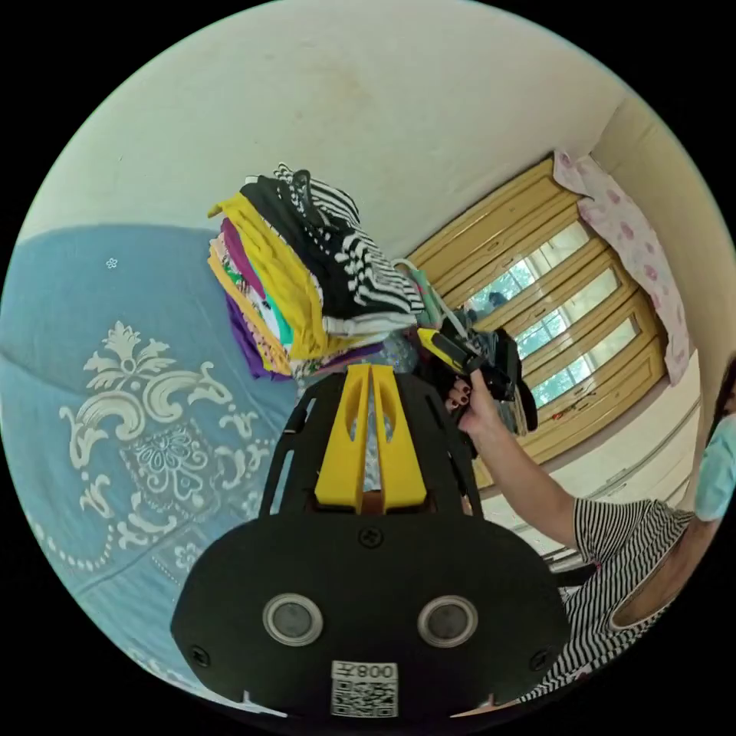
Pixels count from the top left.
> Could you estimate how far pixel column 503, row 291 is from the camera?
141.0 centimetres from the camera.
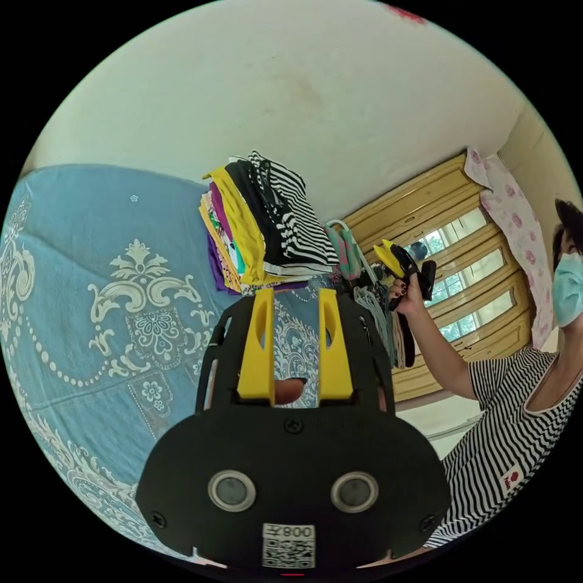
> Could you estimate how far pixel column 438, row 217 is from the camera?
113.4 centimetres from the camera.
